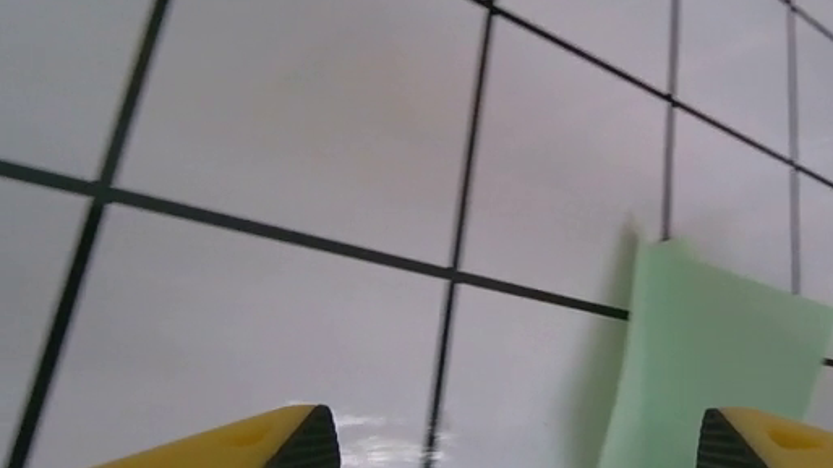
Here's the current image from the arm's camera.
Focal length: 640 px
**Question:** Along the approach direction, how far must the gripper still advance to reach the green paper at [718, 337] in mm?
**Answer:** ~155 mm.

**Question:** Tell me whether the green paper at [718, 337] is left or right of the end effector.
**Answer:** Right.

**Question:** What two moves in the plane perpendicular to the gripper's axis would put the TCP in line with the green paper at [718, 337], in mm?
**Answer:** Right by 89 mm, down by 104 mm.

